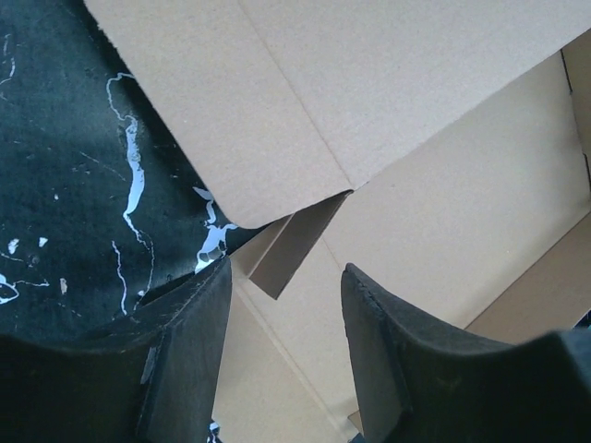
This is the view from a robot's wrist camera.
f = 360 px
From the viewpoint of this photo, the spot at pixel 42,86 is 16.0 centimeters away.
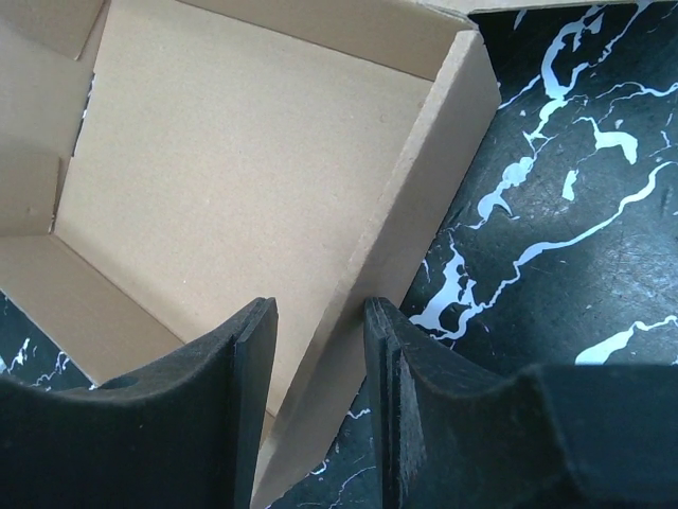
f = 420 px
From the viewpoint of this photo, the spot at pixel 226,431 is 9.1 centimeters away.
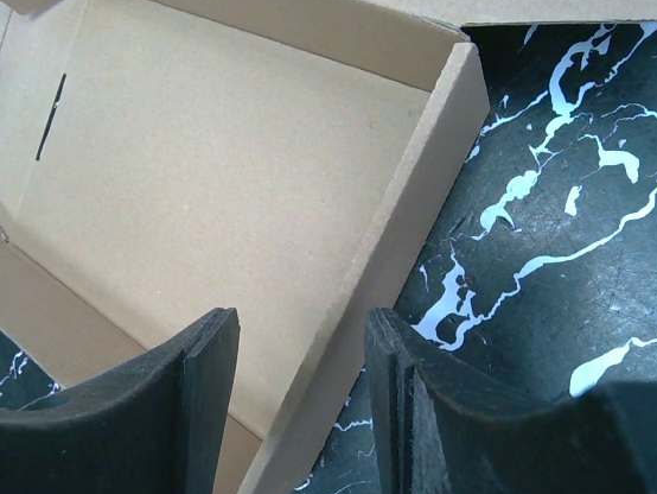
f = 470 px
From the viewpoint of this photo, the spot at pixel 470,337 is 18.9 centimeters away.
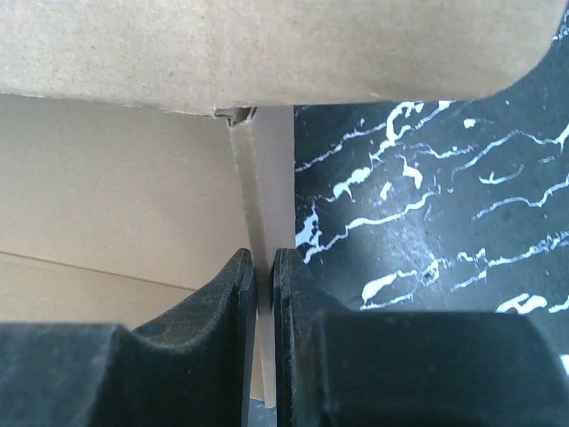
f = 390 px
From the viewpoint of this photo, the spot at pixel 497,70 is 8.3 centimeters away.
